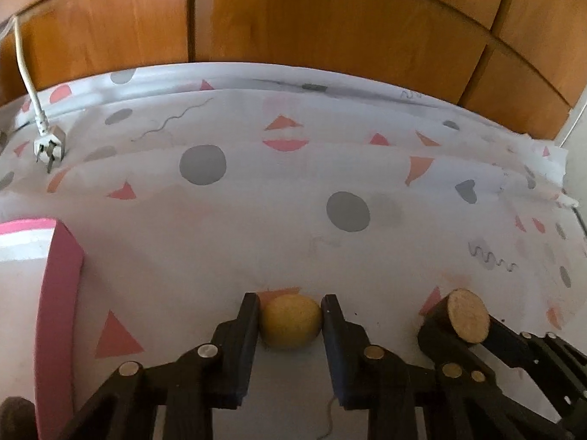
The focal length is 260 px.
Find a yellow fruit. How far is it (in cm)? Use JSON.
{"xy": [292, 319], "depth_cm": 10.5}
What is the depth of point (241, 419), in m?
0.091
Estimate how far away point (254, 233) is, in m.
0.148
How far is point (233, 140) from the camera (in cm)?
16.3
